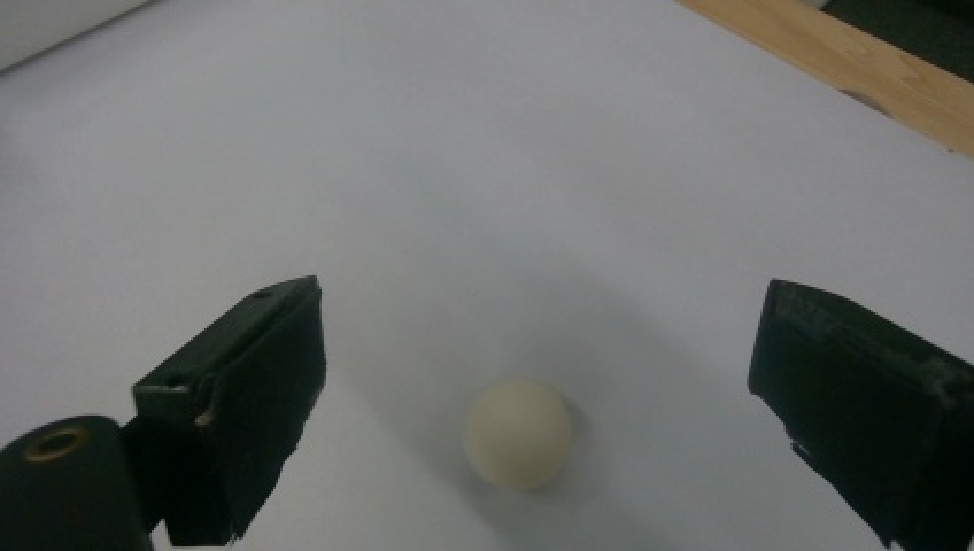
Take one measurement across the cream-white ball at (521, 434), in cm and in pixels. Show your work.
True span ≈ 3.6 cm
Opposite edges: (468, 426), (568, 442)
Span in pixels = √((568 - 468)² + (442 - 426)²) = 101 px
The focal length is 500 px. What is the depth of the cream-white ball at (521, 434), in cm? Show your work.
Depth = focal length · true span / span in pixels = 500 · 3.6 / 101 = 17.8 cm
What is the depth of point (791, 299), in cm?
7.9
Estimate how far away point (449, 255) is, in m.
0.240
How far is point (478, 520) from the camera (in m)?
0.190
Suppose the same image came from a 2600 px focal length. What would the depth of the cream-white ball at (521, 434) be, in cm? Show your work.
Depth = focal length · true span / span in pixels = 2600 · 3.6 / 101 = 92.7 cm
